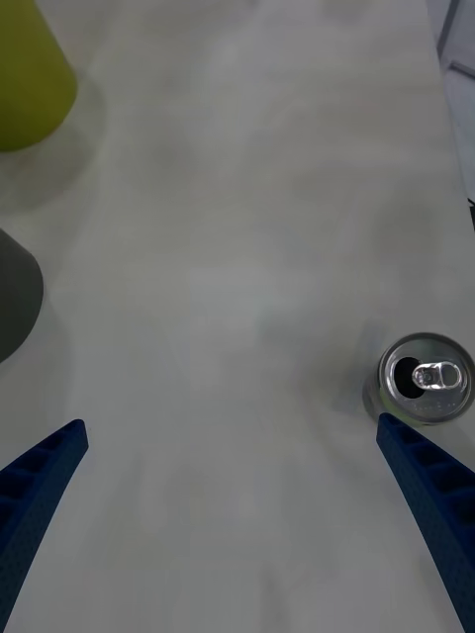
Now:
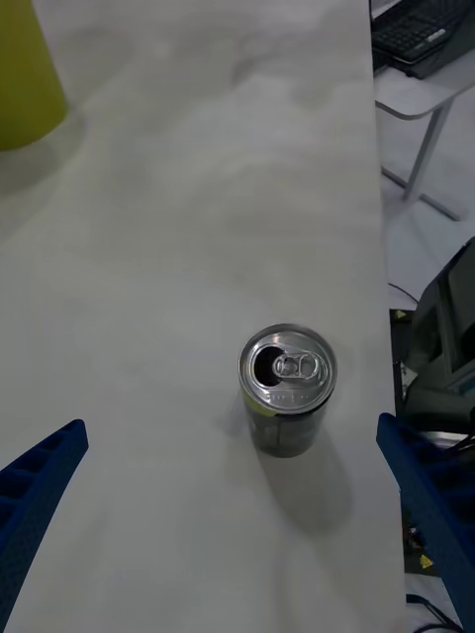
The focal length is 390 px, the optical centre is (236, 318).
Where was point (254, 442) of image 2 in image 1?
[372, 419]
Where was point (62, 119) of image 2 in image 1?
[74, 93]
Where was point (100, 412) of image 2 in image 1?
[219, 412]
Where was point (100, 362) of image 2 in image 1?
[204, 363]
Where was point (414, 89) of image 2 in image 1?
out of view
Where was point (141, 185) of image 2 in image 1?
[184, 161]
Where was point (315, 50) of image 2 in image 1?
out of view
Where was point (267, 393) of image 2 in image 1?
[414, 406]
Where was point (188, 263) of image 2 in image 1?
[260, 245]
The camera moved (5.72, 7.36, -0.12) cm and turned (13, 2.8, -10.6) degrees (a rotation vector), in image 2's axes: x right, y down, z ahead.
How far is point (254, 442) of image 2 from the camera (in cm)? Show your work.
Match in image 1: (372, 419)
Lens distortion: small
With the camera's turn undone = (372, 419) rotated by (-13, -2.8, 10.6) degrees = (332, 543)
Parallax in y = 543 - 442 = 101 px
Pixels from centre = 543 - 318 = 225 px
Depth = (focal length * move down - pixels from centre * move ahead) / parallax = (390 * 7.36 - 225 * (-0.12)) / 101 = (2870.4 - (-27)) / 101 = 2897.4 / 101 = 28.7 cm
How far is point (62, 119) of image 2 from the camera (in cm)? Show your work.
Match in image 1: (74, 93)
Lens distortion: small
With the camera's turn undone = (74, 93) rotated by (-13, -2.8, 10.6) degrees = (102, 171)
Parallax in y = 171 - 119 = 52 px
Pixels from centre = 171 - 318 = -147 px
Depth = (focal length * move down - pixels from centre * move ahead) / parallax = (390 * 7.36 - (-147) * (-0.12)) / 52 = (2870.4 - 17.64) / 52 = 2852.76 / 52 = 54.9 cm
